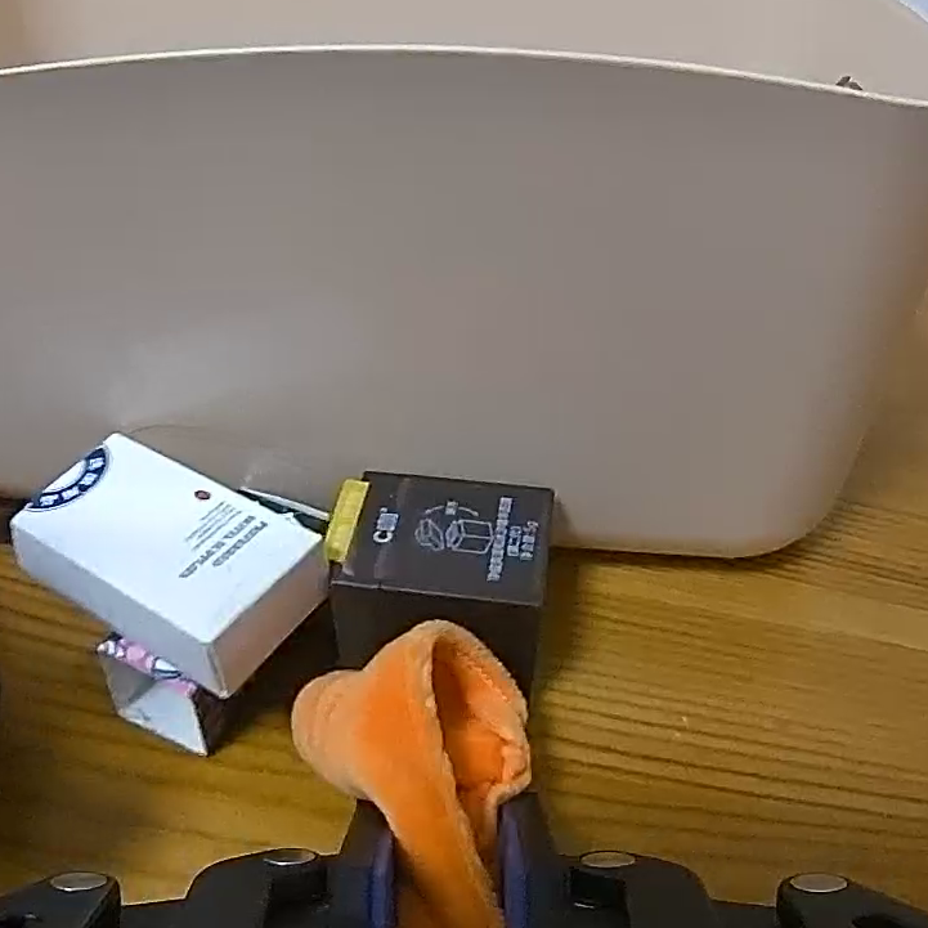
Q: In this image, is the white box at pixel (158, 548) narrower than 2 inches?
Options: No | Yes
A: Yes
Q: So which is further, the white box at pixel (158, 548) or the orange sock at pixel (424, 729)?
Options: the white box | the orange sock
A: the white box
Q: What depth does the camera see the beige plastic bin at pixel (295, 200) at?
Options: 5.7 inches | 2.8 inches | 1.4 inches
A: 5.7 inches
